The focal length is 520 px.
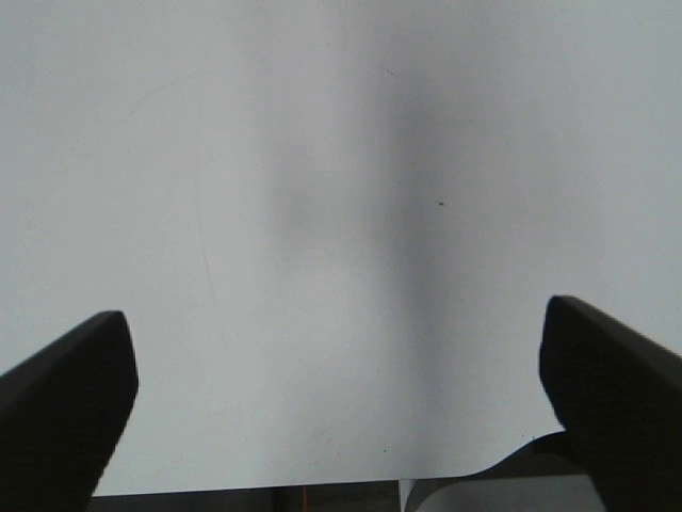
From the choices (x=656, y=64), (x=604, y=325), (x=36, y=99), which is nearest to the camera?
(x=604, y=325)

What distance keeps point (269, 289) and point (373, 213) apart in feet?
0.213

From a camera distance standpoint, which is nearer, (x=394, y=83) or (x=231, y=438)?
(x=394, y=83)

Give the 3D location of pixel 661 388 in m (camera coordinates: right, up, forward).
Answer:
(0.051, -0.024, 0.083)

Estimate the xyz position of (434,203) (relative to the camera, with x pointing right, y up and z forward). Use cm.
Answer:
(4.6, 1.4, 25.5)

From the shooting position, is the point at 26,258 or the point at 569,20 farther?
the point at 26,258

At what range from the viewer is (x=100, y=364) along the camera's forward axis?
104mm

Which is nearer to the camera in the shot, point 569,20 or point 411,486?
point 569,20

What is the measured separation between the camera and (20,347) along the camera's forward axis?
0.277m

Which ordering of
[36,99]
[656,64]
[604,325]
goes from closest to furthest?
1. [604,325]
2. [656,64]
3. [36,99]

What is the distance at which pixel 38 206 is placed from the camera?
10.61 inches

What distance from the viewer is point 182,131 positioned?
260 mm

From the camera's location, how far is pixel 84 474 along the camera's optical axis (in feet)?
0.324

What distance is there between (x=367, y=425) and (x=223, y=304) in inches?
3.76

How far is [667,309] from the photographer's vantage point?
0.252 meters

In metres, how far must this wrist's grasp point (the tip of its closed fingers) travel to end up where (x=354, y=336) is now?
0.146

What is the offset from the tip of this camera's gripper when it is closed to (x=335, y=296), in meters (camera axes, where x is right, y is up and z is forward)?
(-0.002, 0.000, 0.143)

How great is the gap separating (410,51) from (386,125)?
1.39 inches

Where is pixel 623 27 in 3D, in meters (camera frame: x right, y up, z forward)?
(0.128, 0.092, 0.238)

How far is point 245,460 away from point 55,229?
15.3 cm

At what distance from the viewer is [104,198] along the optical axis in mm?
267

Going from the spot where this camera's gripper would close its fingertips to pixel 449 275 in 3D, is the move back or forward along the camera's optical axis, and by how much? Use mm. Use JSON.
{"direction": "forward", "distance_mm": 138}

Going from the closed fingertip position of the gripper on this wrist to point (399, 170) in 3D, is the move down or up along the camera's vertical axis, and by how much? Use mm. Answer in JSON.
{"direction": "up", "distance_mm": 62}

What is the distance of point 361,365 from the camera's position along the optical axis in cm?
26.6

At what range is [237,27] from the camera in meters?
0.253

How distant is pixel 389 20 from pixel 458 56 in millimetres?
36

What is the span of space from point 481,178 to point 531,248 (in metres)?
0.041
